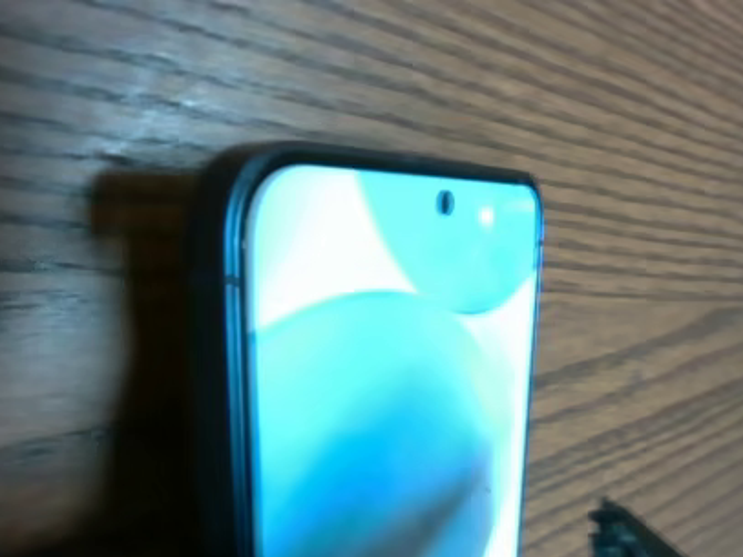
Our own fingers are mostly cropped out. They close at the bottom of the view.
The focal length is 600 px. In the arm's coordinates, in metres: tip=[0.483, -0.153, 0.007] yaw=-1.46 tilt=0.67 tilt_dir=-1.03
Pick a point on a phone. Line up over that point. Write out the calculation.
Phone: pixel (366, 249)
Going straight down, the gripper lands at: (405, 538)
Offset right in the image ≈ -0.007 m
Offset up in the image ≈ 0.046 m
Image right, in the arm's axes = (cos(yaw), sin(yaw)) = (cos(-1.46), sin(-1.46)) = (0.111, -0.994)
Image up, in the arm's axes = (-sin(yaw), cos(yaw)) = (0.994, 0.111)
Move = offset right × image right + offset up × image up = -0.007 × (0.111, -0.994) + 0.046 × (0.994, 0.111) = (0.045, 0.012) m
Goal = tip + move = (0.483, -0.153) + (0.045, 0.012) = (0.528, -0.141) m
Distance to move = √(0.045² + 0.012²) = 0.047 m
Already lined up (within 0.02 m)? 0.047 ≥ 0.02, so no
